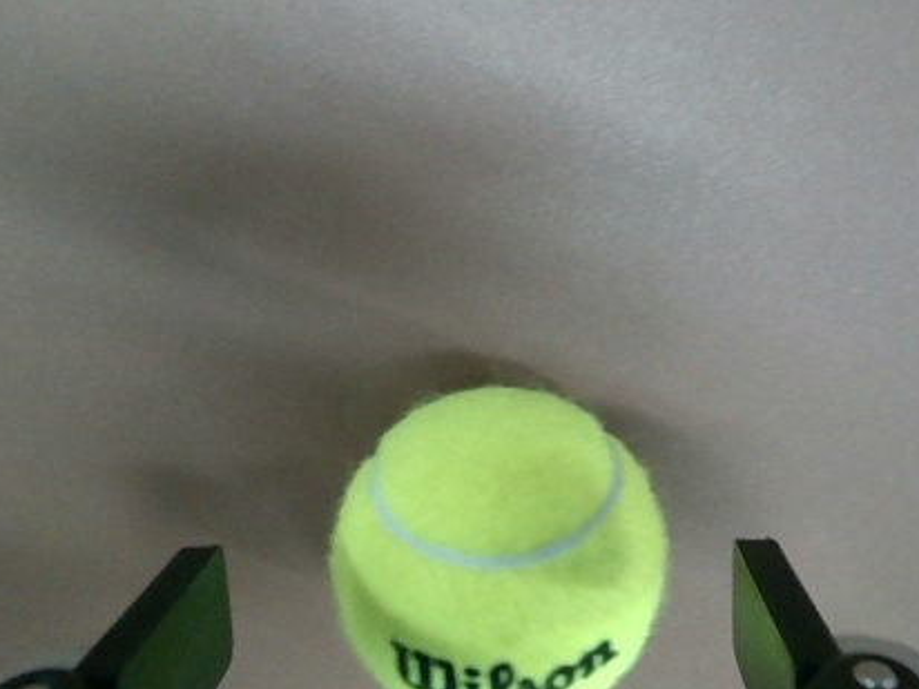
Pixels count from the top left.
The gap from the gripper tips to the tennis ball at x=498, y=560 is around 15 millimetres.
